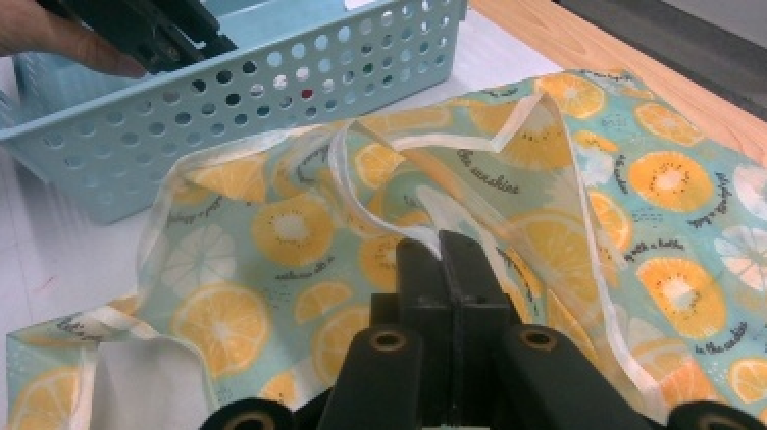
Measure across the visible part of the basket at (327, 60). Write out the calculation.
True size ≈ 26.6 cm
Opposite edges: (10, 152), (456, 30)
Apparent size = sqrt((456 - 10)^2 + (152 - 30)^2) = 462 px
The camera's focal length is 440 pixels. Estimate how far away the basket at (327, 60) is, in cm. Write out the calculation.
Depth = focal length * true size / apparent size = 440 * 26.6 / 462 = 25.3 cm
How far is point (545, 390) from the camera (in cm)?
6.1
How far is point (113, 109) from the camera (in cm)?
21.8
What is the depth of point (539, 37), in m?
0.41
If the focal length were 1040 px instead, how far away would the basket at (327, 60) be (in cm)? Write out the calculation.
Depth = focal length * true size / apparent size = 1040 * 26.6 / 462 = 59.9 cm
